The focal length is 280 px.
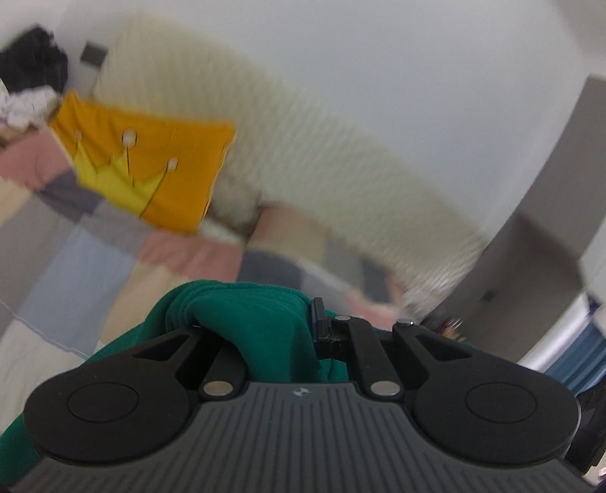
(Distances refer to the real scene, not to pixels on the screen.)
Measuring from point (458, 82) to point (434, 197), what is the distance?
0.49 metres

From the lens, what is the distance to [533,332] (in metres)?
1.05

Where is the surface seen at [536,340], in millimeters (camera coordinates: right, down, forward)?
(1190, 519, 1014)

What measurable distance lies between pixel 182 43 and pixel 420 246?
1.15m

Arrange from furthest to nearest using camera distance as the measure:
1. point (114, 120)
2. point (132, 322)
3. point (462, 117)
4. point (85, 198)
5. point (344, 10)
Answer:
point (462, 117) > point (344, 10) > point (114, 120) > point (85, 198) > point (132, 322)

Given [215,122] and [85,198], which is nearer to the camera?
[85,198]

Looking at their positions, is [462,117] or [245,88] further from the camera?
[462,117]

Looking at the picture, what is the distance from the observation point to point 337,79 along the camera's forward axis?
2.781 ft

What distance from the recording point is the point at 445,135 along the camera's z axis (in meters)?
0.97

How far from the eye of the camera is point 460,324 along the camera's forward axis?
1.38 meters

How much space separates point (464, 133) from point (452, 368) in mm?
1197

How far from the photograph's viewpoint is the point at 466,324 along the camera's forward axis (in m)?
1.40

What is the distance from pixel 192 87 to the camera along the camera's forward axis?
735mm

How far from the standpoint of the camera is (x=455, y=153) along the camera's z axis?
3.303 ft

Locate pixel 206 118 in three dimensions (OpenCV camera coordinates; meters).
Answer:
(-0.302, -0.373, 0.782)

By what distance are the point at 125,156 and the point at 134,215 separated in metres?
0.18

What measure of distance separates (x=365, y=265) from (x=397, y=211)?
0.23m

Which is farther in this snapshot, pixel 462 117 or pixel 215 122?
pixel 462 117

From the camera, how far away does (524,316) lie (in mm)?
1146

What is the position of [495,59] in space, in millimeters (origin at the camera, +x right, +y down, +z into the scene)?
(822, -774, 819)

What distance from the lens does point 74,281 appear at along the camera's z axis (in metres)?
0.38

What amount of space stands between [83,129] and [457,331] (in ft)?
6.31

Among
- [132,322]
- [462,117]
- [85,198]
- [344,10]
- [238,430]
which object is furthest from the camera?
[462,117]
